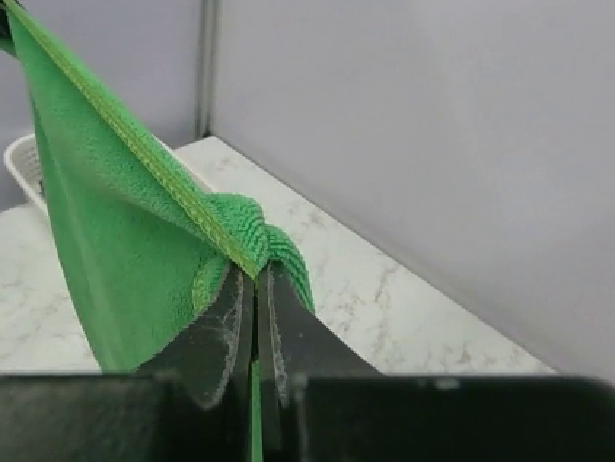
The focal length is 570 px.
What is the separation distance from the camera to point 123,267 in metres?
0.194

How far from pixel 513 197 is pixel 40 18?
2.448 ft

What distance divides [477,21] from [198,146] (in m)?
0.603

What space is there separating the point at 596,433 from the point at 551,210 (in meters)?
0.781

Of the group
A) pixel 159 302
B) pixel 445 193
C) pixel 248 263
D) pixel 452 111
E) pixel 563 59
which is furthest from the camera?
pixel 445 193

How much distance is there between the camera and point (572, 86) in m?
0.682

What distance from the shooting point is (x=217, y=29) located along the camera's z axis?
41.78 inches

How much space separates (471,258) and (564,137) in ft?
0.761

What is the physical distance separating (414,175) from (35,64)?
70.7 centimetres

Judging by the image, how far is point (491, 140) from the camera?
77.5 centimetres

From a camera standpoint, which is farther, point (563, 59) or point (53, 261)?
point (53, 261)

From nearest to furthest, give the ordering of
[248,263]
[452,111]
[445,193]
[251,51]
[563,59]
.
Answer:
1. [248,263]
2. [563,59]
3. [452,111]
4. [445,193]
5. [251,51]

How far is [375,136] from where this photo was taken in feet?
2.968

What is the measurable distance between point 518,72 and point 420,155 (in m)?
0.192

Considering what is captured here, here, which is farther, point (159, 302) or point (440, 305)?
point (440, 305)

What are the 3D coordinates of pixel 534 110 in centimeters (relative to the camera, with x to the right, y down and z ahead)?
(28.2, -15.2, 72.2)

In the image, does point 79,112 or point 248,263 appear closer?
point 248,263

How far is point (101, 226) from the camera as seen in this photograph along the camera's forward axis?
7.83 inches

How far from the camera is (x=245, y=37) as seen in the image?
101.8 cm

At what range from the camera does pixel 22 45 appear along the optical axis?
0.246m

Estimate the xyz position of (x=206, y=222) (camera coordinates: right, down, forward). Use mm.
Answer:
(-25, -2, 142)

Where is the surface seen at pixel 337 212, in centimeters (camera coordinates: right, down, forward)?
(5.2, -3.5, 102.4)

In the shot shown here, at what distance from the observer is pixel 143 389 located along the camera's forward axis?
34mm
